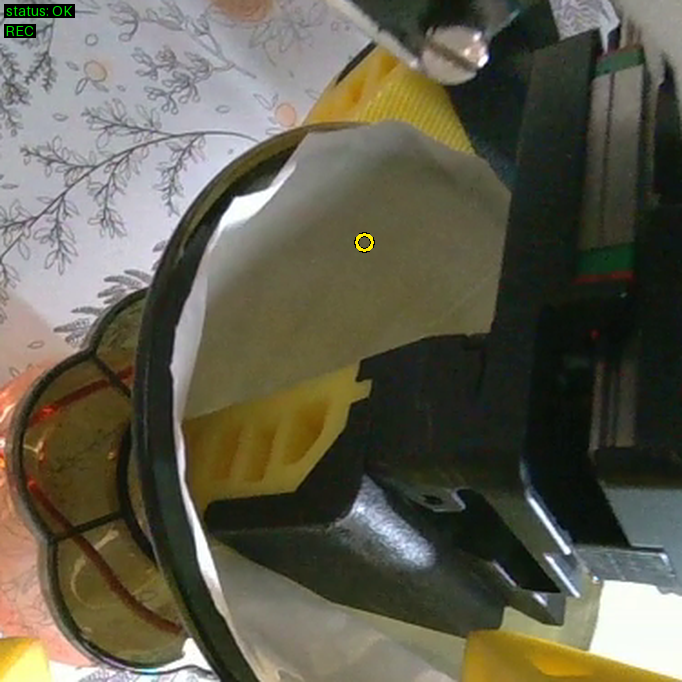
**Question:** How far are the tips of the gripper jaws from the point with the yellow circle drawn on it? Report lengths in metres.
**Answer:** 0.069 m

